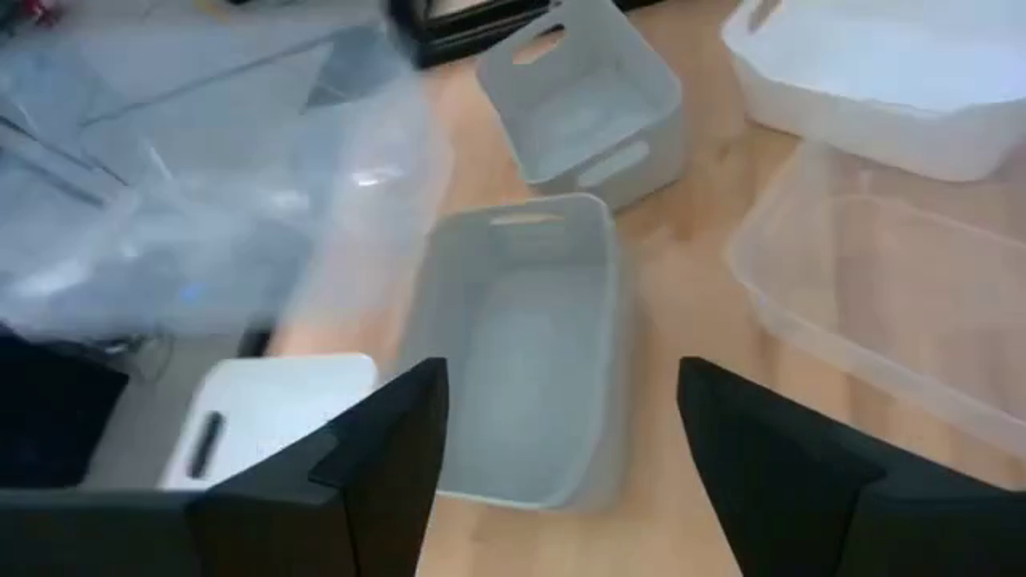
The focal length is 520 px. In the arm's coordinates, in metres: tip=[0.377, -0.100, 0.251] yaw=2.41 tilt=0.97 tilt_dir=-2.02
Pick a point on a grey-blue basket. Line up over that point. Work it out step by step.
Grey-blue basket: pixel (521, 353)
Where the gripper would land: (699, 538)
Gap right in the image ≈ -0.110 m
Gap up in the image ≈ 0.139 m
Image right, in the arm's axes = (cos(yaw), sin(yaw)) = (cos(2.41), sin(2.41)) = (-0.744, 0.668)
Image up, in the arm's axes = (-sin(yaw), cos(yaw)) = (-0.668, -0.744)
Move = gap right · image right + gap up · image up = -0.110 · (-0.744, 0.668) + 0.139 · (-0.668, -0.744) = (-0.011, -0.177) m
New position = tip + move = (0.377, -0.100) + (-0.011, -0.177) = (0.366, -0.277) m
Distance to move = √((-0.011)² + (-0.177)²) = 0.177 m
Lined up already (within 0.02 m)? 0.177 ≥ 0.02, so no
